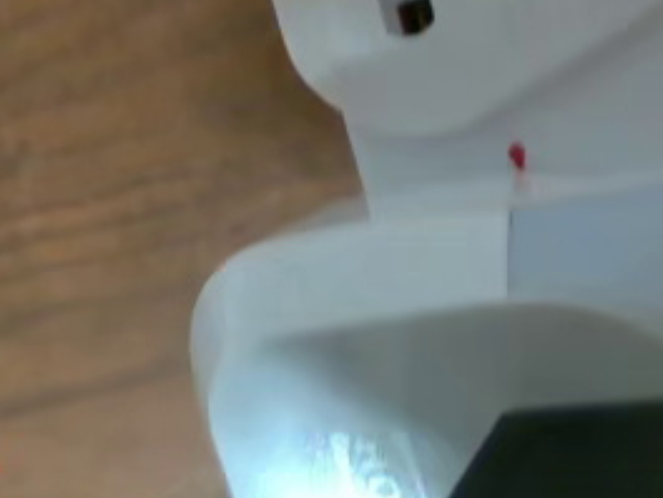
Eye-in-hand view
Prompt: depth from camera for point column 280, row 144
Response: 14 cm.

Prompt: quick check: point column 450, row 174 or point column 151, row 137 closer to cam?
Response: Point column 450, row 174.

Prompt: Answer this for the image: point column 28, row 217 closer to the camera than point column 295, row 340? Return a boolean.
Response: False

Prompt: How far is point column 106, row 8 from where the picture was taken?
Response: 14 cm.

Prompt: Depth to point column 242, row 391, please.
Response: 8 cm.

